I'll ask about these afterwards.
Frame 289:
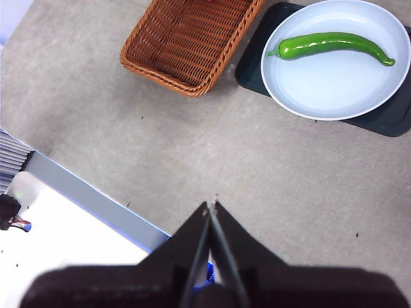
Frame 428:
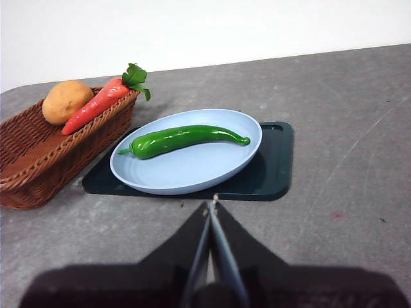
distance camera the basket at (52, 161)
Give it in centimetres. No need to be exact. 34
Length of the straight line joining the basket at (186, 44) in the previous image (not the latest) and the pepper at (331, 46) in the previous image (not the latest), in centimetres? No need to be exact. 25
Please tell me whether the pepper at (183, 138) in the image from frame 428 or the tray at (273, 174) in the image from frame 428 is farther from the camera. pepper
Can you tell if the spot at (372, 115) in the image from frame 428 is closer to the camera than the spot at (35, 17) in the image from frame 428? yes
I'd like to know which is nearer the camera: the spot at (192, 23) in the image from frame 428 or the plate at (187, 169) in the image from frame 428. plate at (187, 169) in the image from frame 428
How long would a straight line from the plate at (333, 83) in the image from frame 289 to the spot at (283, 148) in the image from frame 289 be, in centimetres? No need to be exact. 12
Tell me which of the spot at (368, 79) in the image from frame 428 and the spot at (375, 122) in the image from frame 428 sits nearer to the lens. spot at (375, 122) in the image from frame 428
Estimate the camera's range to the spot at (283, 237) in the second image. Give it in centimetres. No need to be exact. 26
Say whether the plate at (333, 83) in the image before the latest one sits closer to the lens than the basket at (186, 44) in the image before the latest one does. yes
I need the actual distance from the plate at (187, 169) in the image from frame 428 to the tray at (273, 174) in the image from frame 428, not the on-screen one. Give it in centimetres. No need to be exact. 11
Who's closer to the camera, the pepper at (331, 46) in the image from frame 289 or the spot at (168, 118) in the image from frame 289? pepper at (331, 46) in the image from frame 289
